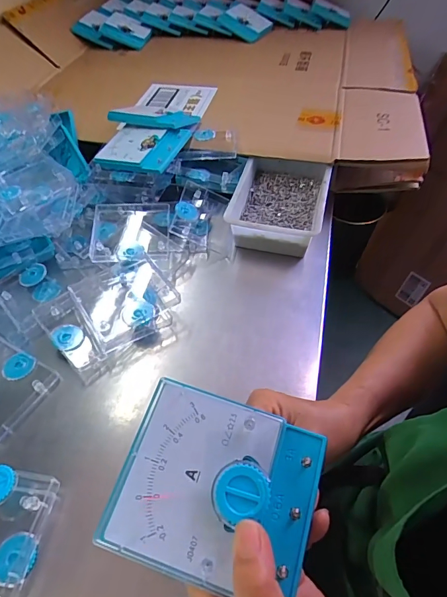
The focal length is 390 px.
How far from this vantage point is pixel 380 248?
1.329 meters

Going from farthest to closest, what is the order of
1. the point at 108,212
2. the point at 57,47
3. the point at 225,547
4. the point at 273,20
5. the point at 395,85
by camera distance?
1. the point at 273,20
2. the point at 57,47
3. the point at 395,85
4. the point at 108,212
5. the point at 225,547

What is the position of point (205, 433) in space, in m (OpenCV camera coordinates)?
(-0.011, 0.085, 0.248)

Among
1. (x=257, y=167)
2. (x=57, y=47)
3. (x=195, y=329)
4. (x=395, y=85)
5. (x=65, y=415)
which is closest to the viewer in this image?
(x=65, y=415)

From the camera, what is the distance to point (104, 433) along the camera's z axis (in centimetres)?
37.6

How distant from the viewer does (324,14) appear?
94.3 centimetres

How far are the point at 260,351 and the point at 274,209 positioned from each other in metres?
0.223

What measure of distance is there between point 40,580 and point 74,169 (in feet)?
1.689

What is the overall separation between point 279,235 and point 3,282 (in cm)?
35.1

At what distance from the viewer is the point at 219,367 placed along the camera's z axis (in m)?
0.422

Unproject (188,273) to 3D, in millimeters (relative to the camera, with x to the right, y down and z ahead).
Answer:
(-47, -34, 534)

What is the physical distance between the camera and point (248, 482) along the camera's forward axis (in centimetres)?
22.7

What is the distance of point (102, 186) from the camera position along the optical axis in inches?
21.80

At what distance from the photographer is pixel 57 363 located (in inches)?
16.89

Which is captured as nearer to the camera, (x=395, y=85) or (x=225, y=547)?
(x=225, y=547)

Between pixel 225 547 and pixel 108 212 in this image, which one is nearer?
pixel 225 547

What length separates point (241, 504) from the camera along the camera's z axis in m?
0.221

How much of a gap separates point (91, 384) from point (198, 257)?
22.2cm

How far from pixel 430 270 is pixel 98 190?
110.6cm

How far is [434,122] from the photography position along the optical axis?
1166mm

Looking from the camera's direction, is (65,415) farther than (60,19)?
No

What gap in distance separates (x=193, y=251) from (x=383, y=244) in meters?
0.977

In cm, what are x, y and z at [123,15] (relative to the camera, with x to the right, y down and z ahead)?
(-23.5, -66.7, 93.2)
